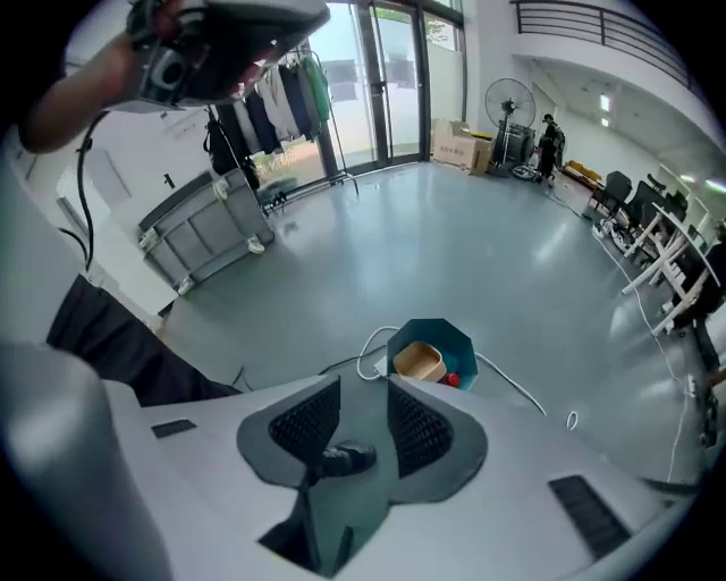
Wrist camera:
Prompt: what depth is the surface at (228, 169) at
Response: 101.9cm

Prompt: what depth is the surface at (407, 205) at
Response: 136.7cm

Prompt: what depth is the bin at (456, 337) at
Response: 43.2cm

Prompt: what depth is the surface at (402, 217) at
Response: 126.1cm

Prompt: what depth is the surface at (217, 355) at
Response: 75.0cm

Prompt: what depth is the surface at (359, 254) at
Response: 105.0cm

